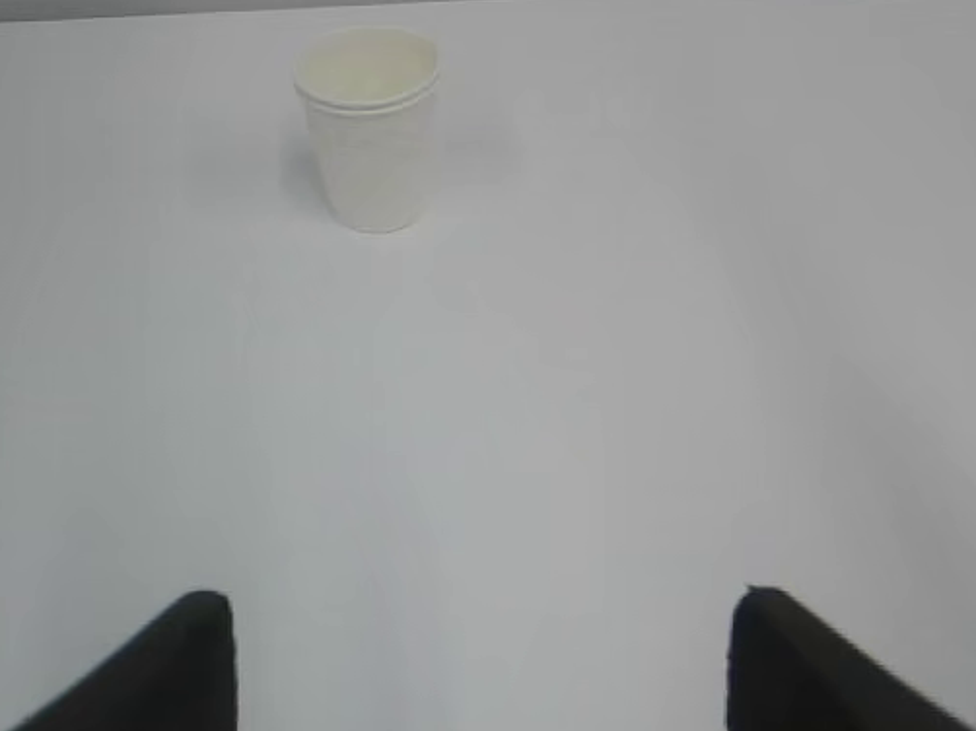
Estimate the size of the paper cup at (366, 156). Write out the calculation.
Physical size ≈ 10.3 cm
Endpoints: (366, 28), (366, 232)
Size in the image = 232 − 28 = 204 px
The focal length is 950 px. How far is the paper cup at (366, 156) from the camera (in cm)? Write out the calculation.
Distance from the camera = focal length × physical size ÷ size in the image = 950 × 10.3 ÷ 204 = 48.0 cm
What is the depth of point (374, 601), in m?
0.38
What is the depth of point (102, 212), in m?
0.53
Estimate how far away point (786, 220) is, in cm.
53.4
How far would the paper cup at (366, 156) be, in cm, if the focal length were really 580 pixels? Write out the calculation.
Distance from the camera = focal length × physical size ÷ size in the image = 580 × 10.3 ÷ 204 = 29.3 cm
